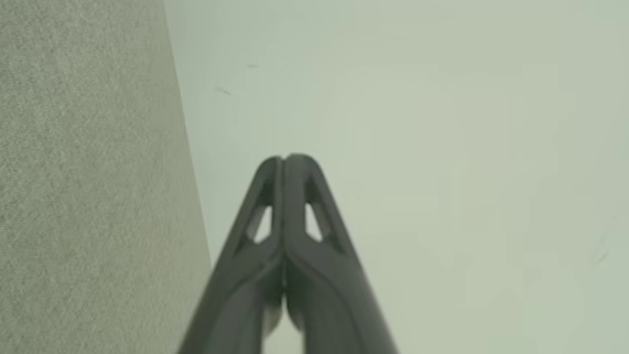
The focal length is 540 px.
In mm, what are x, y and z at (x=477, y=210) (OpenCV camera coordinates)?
(180, 36, 607)

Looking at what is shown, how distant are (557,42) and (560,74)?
0.107 feet

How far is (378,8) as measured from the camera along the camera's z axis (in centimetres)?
50.8

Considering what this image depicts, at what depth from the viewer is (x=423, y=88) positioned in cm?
54.5

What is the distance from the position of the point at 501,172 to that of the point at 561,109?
0.284 ft

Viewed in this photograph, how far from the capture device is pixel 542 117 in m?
0.553

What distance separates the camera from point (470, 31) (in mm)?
515

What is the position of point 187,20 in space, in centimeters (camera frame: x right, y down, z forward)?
(-12.6, -15.7, 52.1)

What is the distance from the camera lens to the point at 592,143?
56.3 centimetres

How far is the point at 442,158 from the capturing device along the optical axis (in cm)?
57.9

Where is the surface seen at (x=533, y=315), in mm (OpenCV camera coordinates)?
(267, 169, 673)

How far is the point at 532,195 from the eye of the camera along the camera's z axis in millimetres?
595

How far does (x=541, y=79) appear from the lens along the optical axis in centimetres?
53.6

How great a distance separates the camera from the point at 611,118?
0.549m
